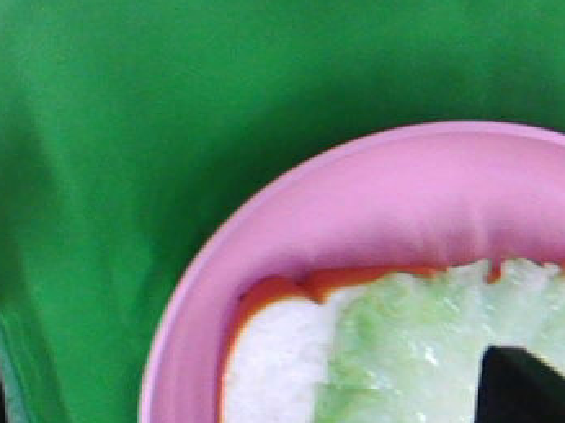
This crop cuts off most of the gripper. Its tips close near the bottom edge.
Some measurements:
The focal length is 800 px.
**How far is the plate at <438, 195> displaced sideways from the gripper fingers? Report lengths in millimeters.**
Right by 70 millimeters.

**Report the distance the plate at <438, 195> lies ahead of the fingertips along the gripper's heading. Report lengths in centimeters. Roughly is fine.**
Approximately 15 centimeters.

